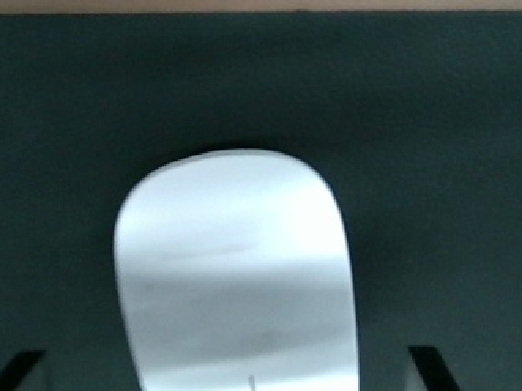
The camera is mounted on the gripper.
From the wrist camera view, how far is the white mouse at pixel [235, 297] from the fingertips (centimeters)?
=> 2.4 centimeters
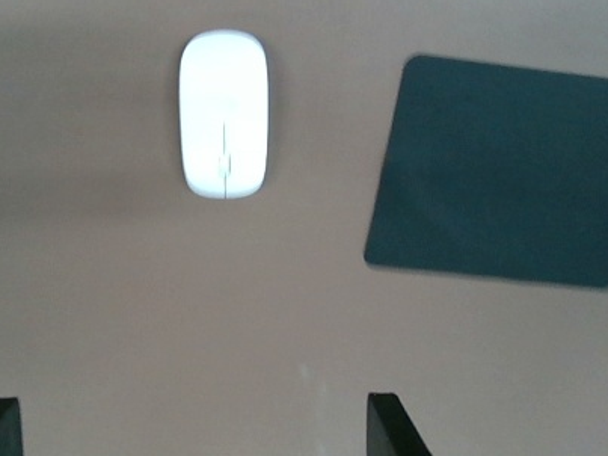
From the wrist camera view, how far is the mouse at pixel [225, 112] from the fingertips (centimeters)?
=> 25.5 centimeters
